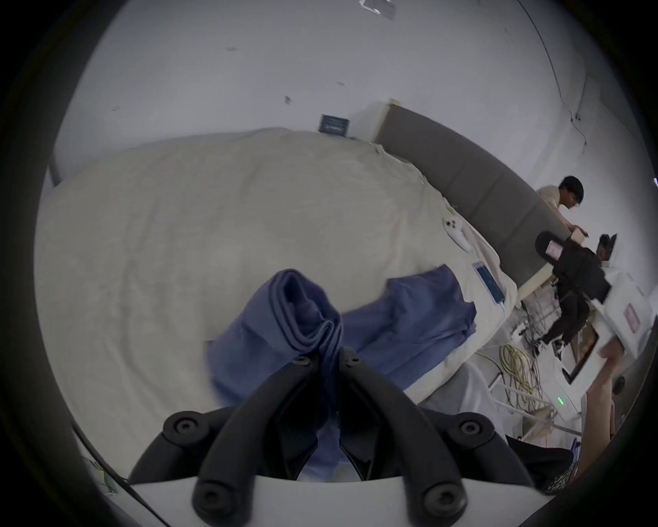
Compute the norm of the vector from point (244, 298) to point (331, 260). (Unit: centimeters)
17.2 cm

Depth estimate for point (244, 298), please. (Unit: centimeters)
27.5 cm

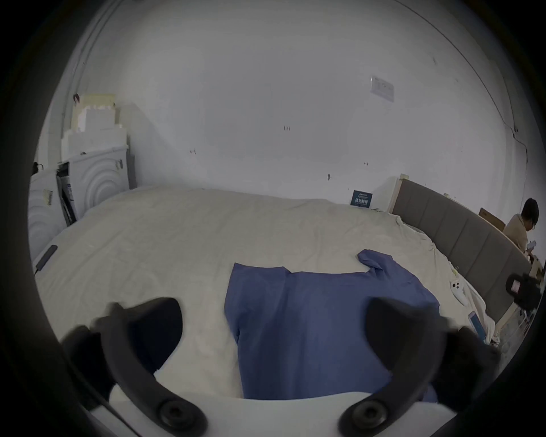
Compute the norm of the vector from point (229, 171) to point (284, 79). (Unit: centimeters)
73.9 cm

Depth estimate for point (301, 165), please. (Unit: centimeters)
103.6 cm

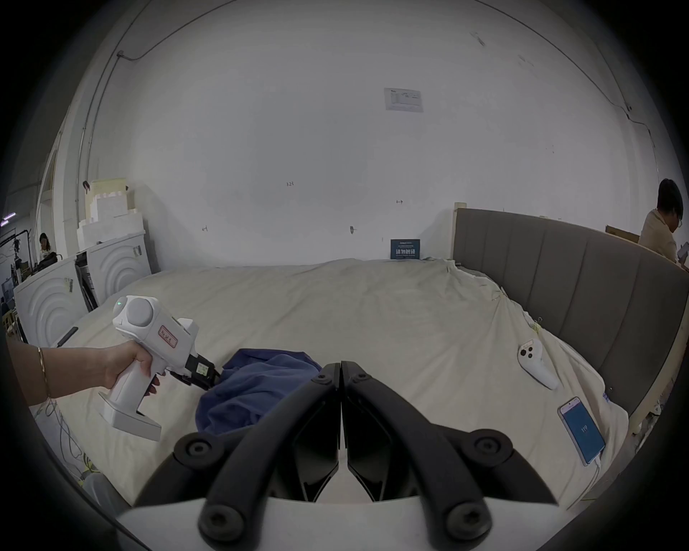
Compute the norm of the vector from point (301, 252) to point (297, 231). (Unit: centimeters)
12.6 cm

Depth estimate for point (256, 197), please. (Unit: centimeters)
107.7 cm

